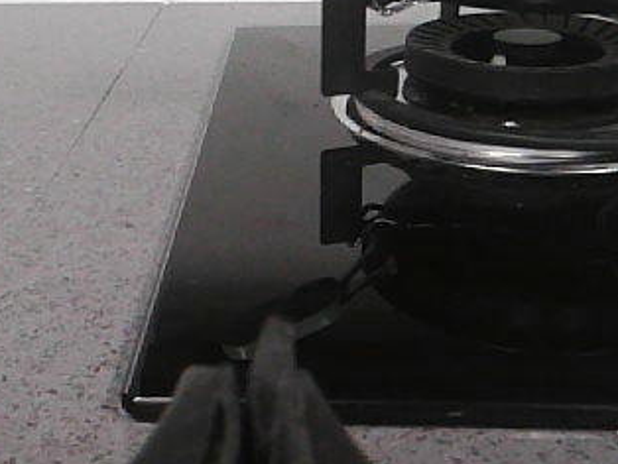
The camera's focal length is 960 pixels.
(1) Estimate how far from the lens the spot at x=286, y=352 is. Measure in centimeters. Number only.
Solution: 12.9
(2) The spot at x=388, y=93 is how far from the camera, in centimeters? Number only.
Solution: 43.2
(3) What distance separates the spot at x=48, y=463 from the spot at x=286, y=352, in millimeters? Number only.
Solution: 128
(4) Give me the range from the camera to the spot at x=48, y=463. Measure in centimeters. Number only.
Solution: 23.4
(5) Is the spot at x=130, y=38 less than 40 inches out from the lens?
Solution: Yes.
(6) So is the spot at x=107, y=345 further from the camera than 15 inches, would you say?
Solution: No.
